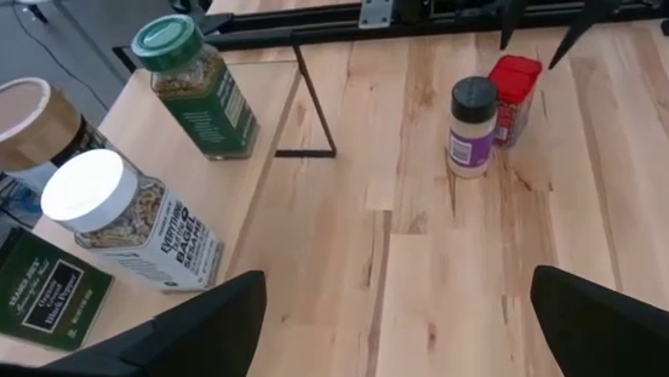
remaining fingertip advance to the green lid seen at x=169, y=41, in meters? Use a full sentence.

In the pointing direction, the distance still to close between the jaws and the green lid seen at x=169, y=41 is 0.179 meters.

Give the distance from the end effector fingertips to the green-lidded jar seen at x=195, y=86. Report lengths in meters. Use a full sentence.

The straight-line distance between the gripper tips and the green-lidded jar seen at x=195, y=86 is 0.233 meters.

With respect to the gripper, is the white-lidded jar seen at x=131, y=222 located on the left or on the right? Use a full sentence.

Compared with the jaws, the white-lidded jar seen at x=131, y=222 is off to the left.

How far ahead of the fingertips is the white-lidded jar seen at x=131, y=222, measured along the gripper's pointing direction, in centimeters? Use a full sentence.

Moving straight along its axis, the tool tip reaches the level of the white-lidded jar seen at x=131, y=222 after 9.8 centimeters.

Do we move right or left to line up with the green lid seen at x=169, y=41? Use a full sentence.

In the photo, the green lid seen at x=169, y=41 is found to the left of the gripper.

